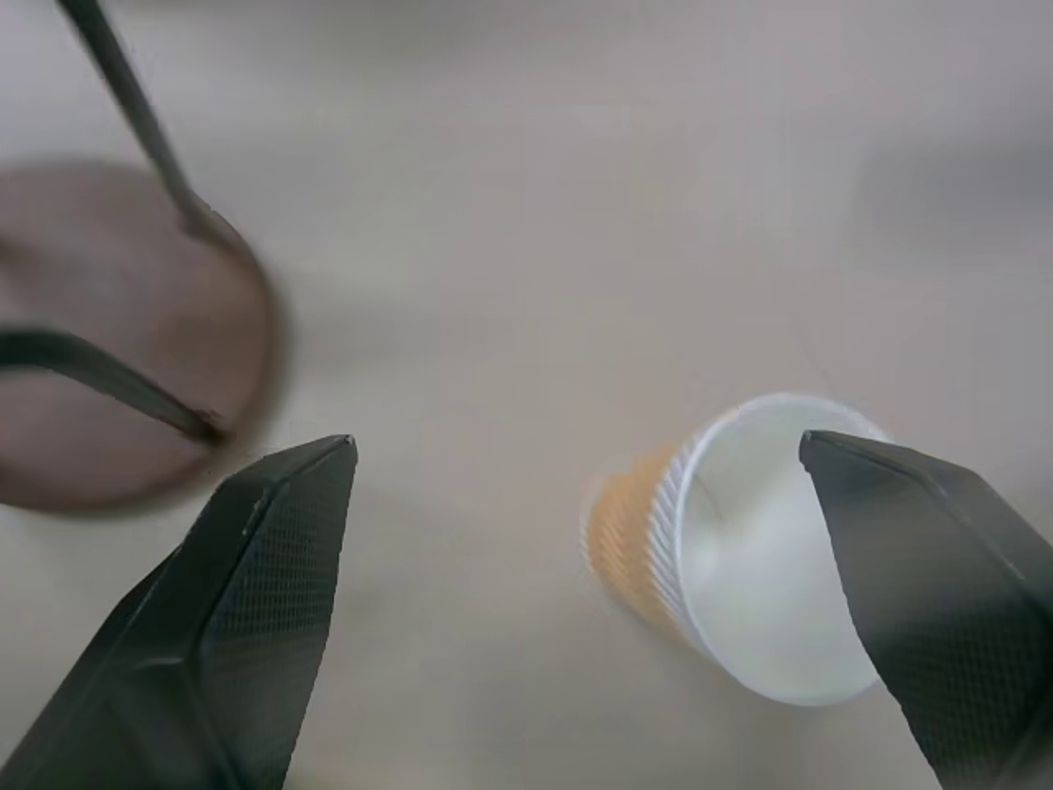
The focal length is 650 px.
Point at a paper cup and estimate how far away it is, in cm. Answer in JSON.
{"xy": [711, 539], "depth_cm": 23.5}
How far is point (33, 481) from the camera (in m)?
0.18
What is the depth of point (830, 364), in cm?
27.6
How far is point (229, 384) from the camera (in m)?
0.20
